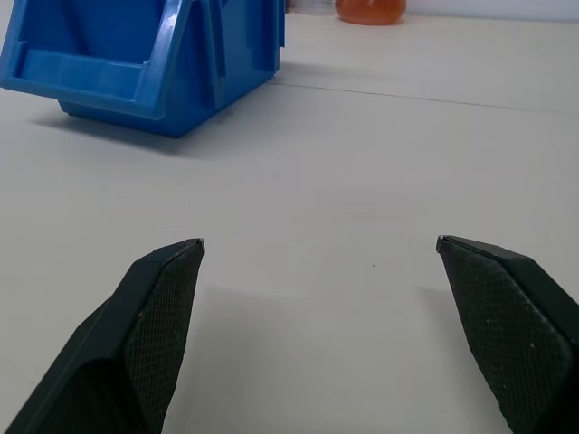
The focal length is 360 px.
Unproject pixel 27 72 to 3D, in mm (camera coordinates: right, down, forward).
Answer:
(-155, -87, 213)

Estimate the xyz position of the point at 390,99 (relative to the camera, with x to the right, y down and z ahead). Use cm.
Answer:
(8.1, -9.1, 27.4)

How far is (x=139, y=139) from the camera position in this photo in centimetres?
22.4

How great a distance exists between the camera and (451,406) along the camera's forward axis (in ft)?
0.29

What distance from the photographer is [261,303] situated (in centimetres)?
11.4

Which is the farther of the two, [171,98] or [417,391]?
[171,98]

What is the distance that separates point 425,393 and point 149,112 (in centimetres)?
17.5

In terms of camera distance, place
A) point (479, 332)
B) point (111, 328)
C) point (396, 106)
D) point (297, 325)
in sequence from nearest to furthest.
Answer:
point (111, 328)
point (479, 332)
point (297, 325)
point (396, 106)

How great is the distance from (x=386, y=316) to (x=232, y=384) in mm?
51

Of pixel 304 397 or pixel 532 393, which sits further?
pixel 304 397

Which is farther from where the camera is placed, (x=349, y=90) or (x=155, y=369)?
(x=349, y=90)

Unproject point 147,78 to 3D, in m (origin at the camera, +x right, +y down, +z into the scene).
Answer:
(-0.072, -0.073, 0.187)

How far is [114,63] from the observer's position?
0.643 ft

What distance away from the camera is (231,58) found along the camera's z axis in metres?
0.24

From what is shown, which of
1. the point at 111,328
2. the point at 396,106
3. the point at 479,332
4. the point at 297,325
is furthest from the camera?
the point at 396,106

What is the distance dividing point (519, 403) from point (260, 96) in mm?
263

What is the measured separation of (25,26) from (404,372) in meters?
0.28

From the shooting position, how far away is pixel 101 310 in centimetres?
6.5

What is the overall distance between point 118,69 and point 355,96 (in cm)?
17.1

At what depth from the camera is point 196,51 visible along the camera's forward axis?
0.21 meters

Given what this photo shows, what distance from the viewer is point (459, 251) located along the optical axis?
0.09 m

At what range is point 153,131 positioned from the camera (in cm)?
22.8

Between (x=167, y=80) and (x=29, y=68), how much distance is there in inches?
3.90
